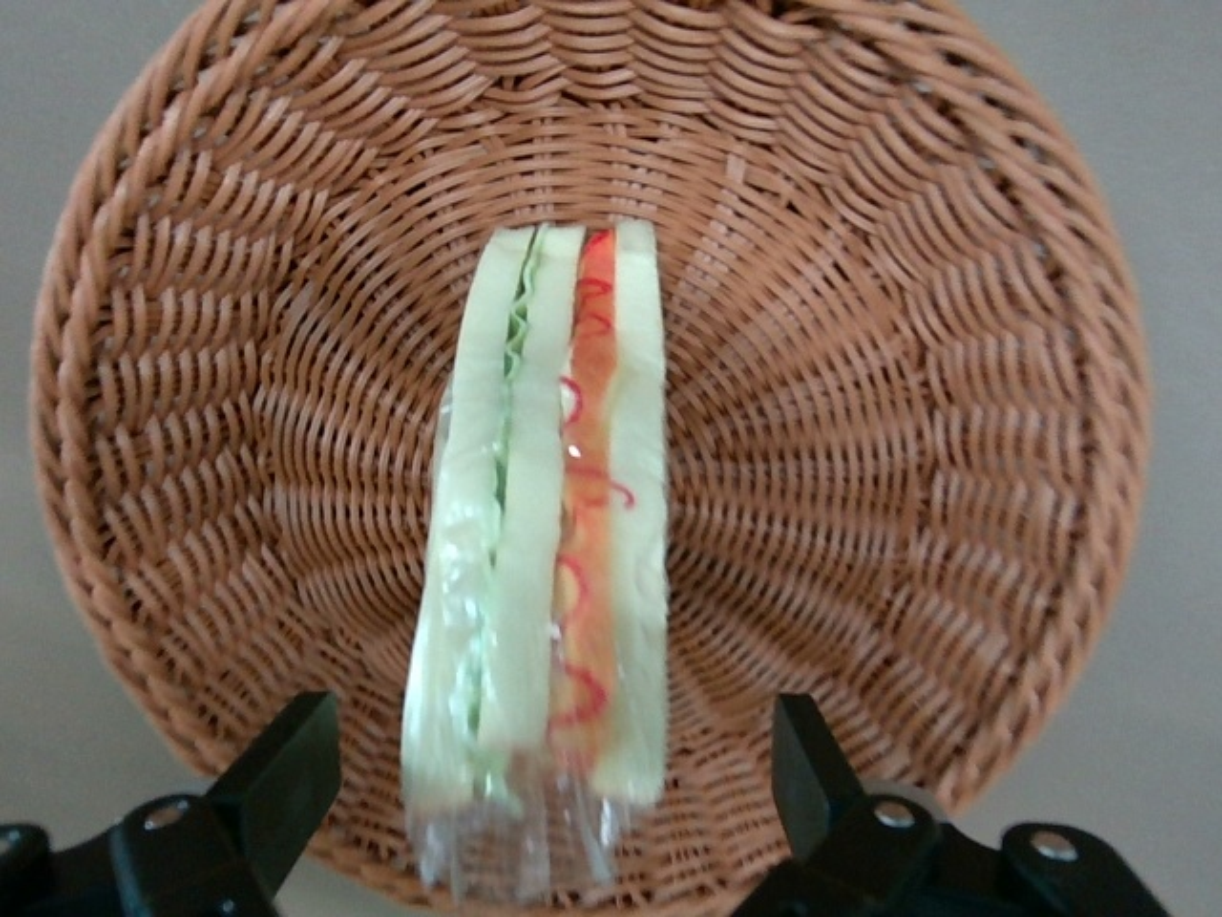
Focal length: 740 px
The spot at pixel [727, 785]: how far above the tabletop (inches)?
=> About 0.9 in
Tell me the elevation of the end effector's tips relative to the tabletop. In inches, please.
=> About 3.9 in
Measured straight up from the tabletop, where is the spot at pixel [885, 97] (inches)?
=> About 1.5 in
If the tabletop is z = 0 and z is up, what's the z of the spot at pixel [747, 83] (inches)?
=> About 0.9 in
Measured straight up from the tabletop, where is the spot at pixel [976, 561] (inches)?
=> About 1.0 in
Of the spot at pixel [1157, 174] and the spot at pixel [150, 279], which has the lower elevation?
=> The spot at pixel [1157, 174]
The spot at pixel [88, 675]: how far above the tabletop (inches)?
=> About 0.0 in
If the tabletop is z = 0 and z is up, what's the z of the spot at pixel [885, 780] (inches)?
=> About 1.7 in
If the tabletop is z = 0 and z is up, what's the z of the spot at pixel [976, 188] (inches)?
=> About 1.6 in
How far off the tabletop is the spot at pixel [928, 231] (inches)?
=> About 1.0 in
